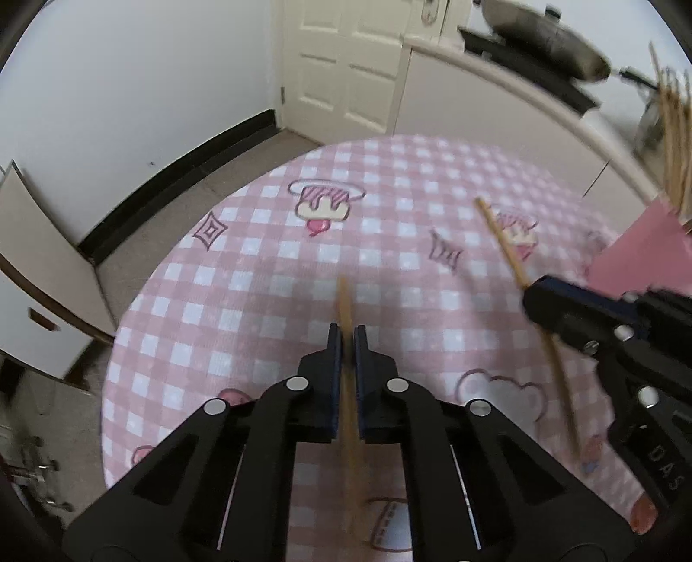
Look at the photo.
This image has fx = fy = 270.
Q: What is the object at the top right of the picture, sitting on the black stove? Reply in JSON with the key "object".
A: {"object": "lidded pan"}
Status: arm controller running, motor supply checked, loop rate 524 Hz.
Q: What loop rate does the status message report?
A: 524 Hz
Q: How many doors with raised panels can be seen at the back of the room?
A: There is one paneled door.
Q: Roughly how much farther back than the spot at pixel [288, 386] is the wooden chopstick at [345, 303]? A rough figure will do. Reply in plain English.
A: The camera's distance to the wooden chopstick at [345, 303] is greater than its distance to the spot at pixel [288, 386] by 6 cm.
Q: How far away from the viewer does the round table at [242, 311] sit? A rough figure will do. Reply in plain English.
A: The round table at [242, 311] has a depth from the camera of 13 cm.
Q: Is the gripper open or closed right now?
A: Nearly closed
